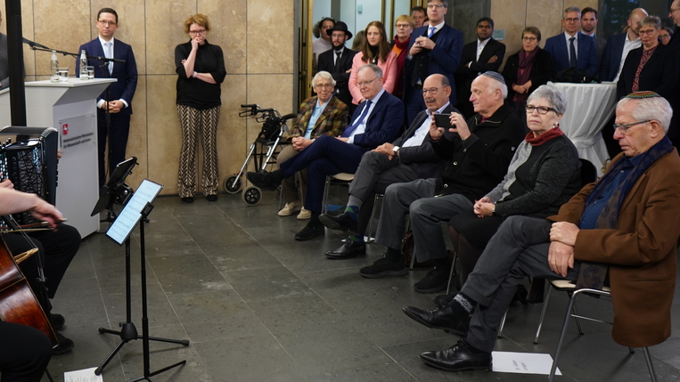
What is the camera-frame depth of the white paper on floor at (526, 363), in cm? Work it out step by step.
Edge pixels: (492, 361), (552, 364)
Physical size across the view ≈ 28.5 cm
Size in the image = sqrt((552 - 492)^2 + (364 - 361)^2) = 60 px
Focal length ≈ 670 px
Distance from the camera = focal length * physical size / size in the image = 670 * 28.5 / 60 = 318.2 cm
